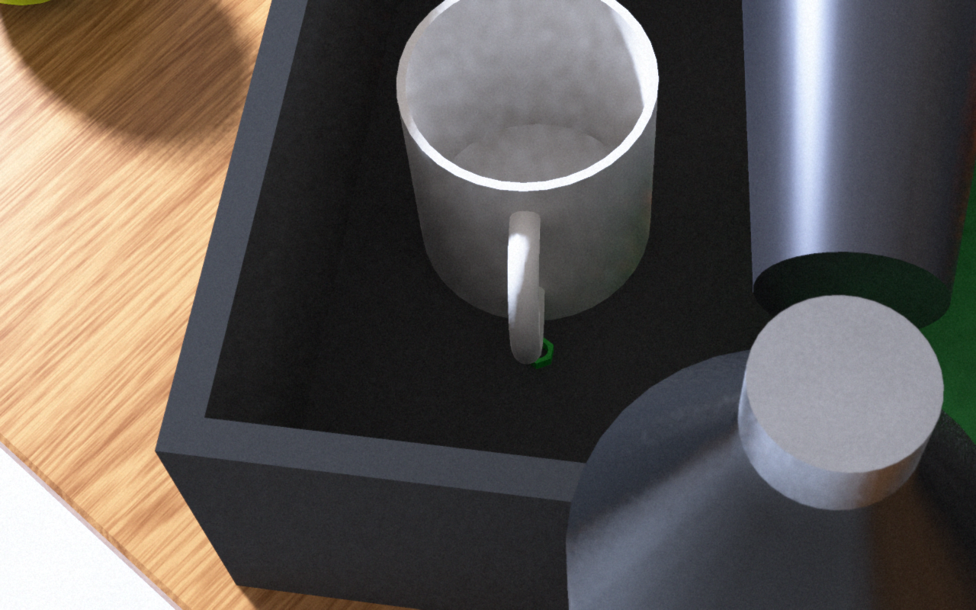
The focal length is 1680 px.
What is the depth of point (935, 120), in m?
0.507
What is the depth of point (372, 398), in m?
0.601
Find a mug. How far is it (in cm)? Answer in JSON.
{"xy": [528, 126], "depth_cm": 64.5}
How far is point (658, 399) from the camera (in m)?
0.329
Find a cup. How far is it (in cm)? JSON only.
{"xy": [859, 149], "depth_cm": 50.0}
